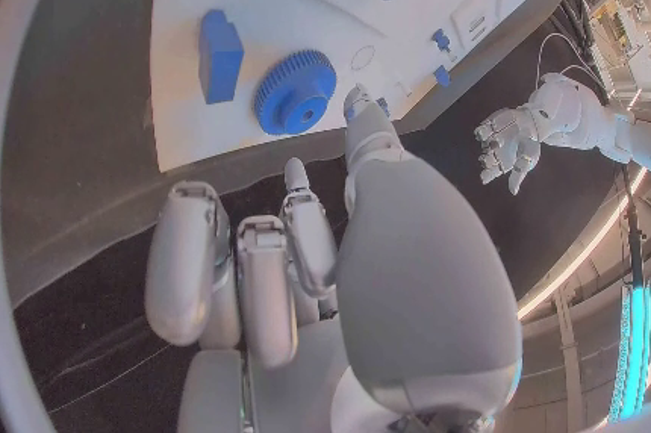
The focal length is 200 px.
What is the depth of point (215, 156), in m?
0.14
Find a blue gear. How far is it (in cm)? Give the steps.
Location: (295, 91)
Edges: (257, 120), (334, 68)
Span in the image = √((334 − 257)² + (120 − 68)²) = 93 px
Real span ≈ 5.7 cm
Distance from the camera = focal length × real span ÷ span in the image = 200 × 5.7 ÷ 93 = 12.3 cm
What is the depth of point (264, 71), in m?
0.11
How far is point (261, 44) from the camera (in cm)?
9.0
